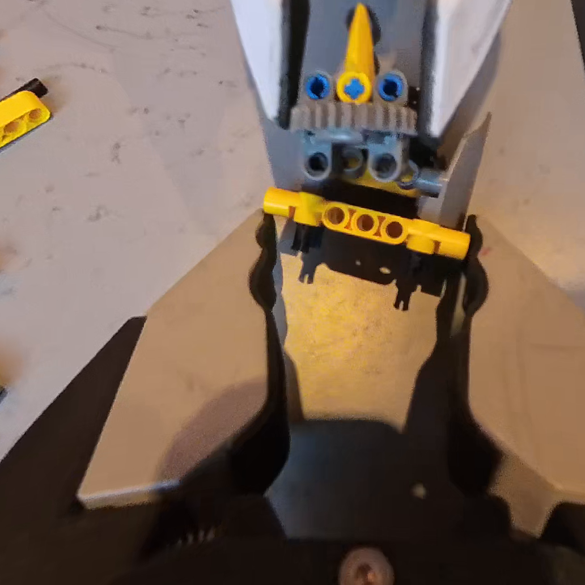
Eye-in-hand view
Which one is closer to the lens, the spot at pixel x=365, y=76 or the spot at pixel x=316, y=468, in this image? The spot at pixel x=365, y=76
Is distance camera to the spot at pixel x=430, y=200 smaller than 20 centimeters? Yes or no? Yes
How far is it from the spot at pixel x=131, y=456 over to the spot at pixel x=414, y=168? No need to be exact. 9 centimeters
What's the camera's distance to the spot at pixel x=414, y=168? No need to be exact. 11 centimeters
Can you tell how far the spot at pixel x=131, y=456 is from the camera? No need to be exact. 7 centimeters
